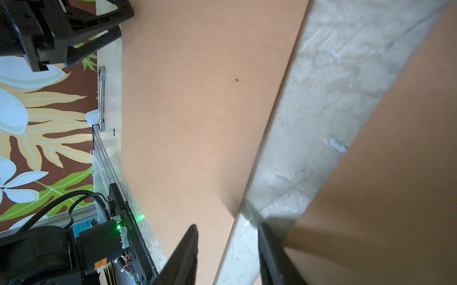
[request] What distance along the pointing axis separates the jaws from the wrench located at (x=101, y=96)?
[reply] ~27.1 centimeters
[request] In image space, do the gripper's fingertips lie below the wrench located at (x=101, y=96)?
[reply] yes
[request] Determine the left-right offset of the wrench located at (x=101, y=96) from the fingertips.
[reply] left 26.3 centimeters
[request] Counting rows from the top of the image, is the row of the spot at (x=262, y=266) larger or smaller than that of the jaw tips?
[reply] larger
